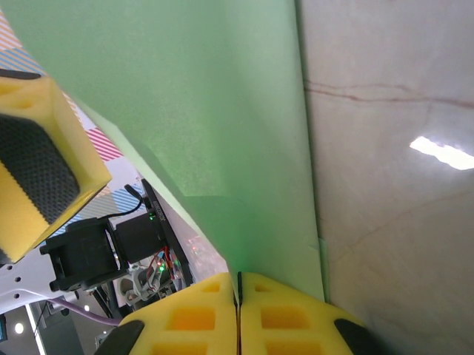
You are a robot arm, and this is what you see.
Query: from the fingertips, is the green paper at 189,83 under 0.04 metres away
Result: No
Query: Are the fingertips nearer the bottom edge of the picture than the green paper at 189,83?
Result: Yes
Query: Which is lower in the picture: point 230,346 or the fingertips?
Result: Point 230,346
